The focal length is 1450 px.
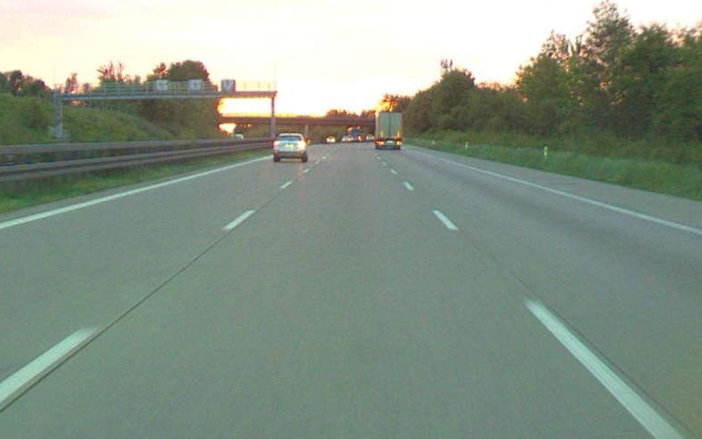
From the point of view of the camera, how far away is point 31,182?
113 feet

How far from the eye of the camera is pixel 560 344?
35.5 feet

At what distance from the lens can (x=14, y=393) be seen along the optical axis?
8.69 m

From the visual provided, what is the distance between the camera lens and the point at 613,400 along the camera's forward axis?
8.53 metres

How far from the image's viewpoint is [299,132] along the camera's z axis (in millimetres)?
77039

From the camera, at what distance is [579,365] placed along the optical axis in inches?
384

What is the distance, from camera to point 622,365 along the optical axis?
978 cm

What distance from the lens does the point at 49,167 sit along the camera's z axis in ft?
113
